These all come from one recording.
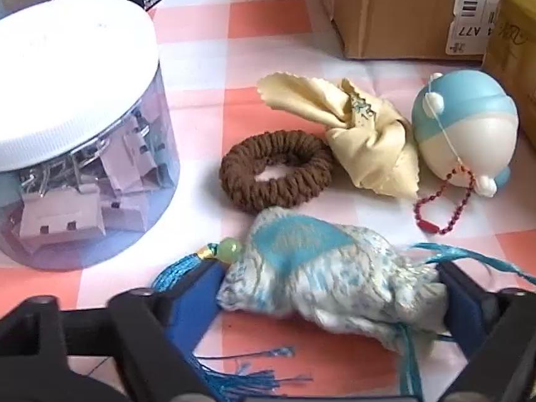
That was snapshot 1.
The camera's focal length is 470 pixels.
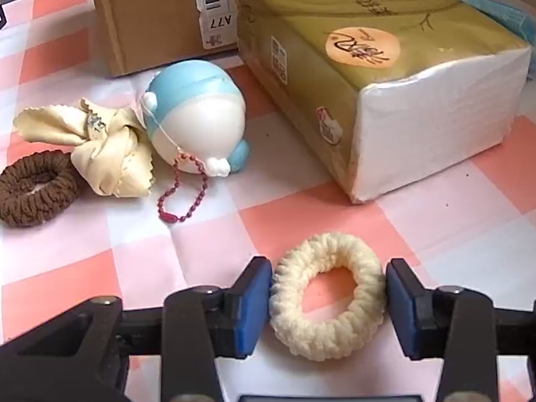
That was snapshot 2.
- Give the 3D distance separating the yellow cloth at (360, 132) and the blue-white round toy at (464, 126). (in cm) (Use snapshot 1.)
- ~4 cm
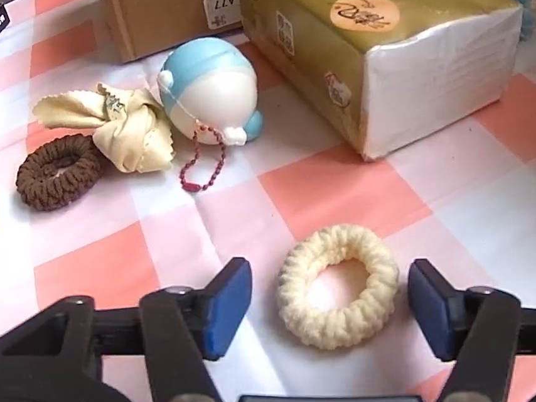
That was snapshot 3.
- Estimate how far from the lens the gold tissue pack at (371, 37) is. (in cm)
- ~18 cm
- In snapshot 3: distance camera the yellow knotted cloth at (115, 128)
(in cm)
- ~19 cm
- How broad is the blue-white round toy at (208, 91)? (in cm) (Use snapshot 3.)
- ~4 cm
